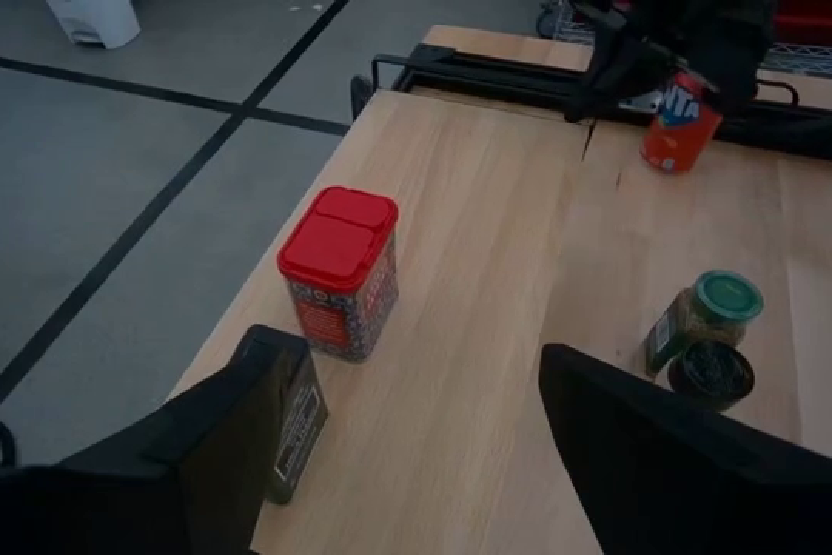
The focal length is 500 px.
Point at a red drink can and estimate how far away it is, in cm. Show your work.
Pixel: (686, 121)
Edge pixels: (658, 114), (711, 140)
Apparent size = √((711 - 658)² + (140 - 114)²) = 59 px
True size ≈ 6.5 cm
Distance = focal length · true size / apparent size = 500 · 6.5 / 59 = 55.1 cm
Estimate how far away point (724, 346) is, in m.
0.333
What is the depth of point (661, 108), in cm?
56.2
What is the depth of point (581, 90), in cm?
44.8
